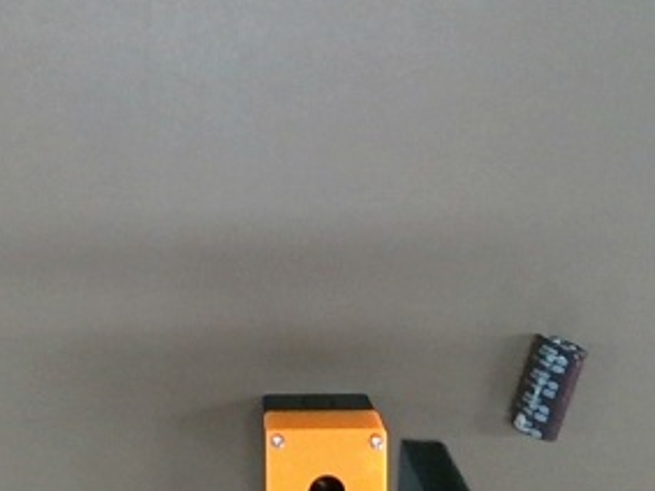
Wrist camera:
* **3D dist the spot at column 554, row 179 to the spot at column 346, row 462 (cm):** 22.5
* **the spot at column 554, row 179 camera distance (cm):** 60.9
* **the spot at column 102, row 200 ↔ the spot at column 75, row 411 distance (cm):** 14.4
